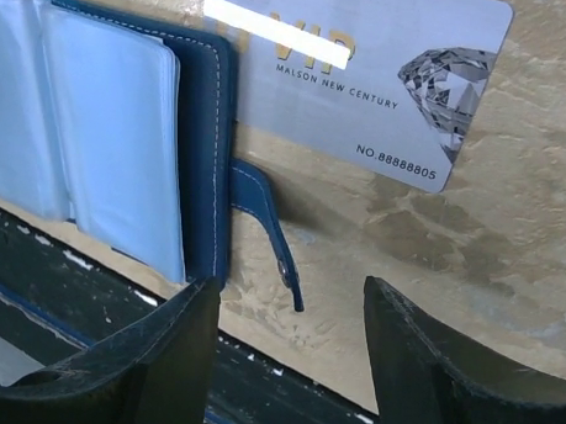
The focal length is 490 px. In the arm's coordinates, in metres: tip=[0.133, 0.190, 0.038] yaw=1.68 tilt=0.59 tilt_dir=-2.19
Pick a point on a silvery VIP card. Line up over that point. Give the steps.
Silvery VIP card: pixel (366, 63)
Going straight down, the gripper lands at: (326, 245)
Gap right in the picture ≈ 0.011 m
Gap up in the picture ≈ 0.064 m
Picture right, in the arm's axes = (cos(yaw), sin(yaw)) = (cos(1.68), sin(1.68)) = (-0.109, 0.994)
Picture up, in the arm's axes = (-sin(yaw), cos(yaw)) = (-0.994, -0.109)
Move = gap right × picture right + gap up × picture up = 0.011 × (-0.109, 0.994) + 0.064 × (-0.994, -0.109) = (-0.065, 0.004) m
Target = tip + move = (0.133, 0.190) + (-0.065, 0.004) = (0.068, 0.194) m
Length of the move = √((-0.065)² + 0.004²) = 0.065 m
Lined up before the move (within 0.02 m)? 0.065 ≥ 0.02, so no
